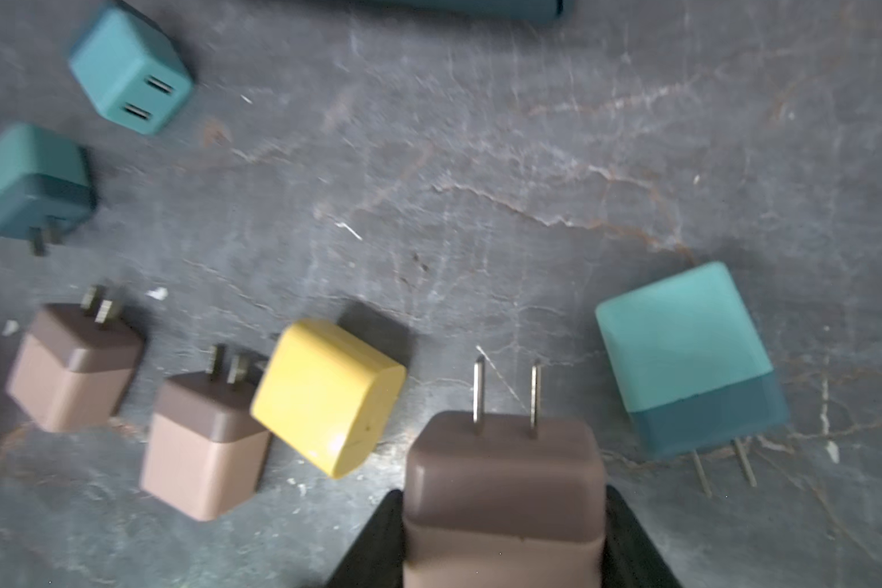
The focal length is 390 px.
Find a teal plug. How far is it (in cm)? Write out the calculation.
Position in the image: (689, 356)
Edge pixels: (626, 411), (769, 359)
Span in pixels = √((769 - 626)² + (411 - 359)²) = 152 px
Real span ≈ 4.1 cm
Depth = focal length · real span / span in pixels = 390 · 4.1 / 152 = 10.5 cm
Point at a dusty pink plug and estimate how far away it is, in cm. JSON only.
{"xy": [503, 469], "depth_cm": 7.6}
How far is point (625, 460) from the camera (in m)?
0.14
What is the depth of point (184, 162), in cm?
20.3
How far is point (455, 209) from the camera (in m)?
0.16
